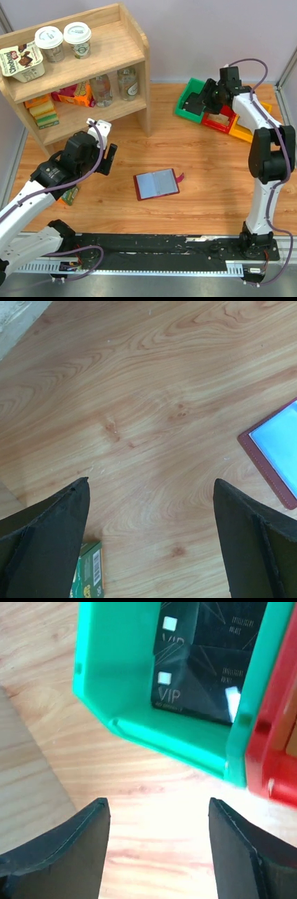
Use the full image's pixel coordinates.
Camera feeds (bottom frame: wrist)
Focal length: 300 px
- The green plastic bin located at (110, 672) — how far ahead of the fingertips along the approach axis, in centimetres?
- 10 cm
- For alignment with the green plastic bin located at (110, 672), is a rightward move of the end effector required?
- No
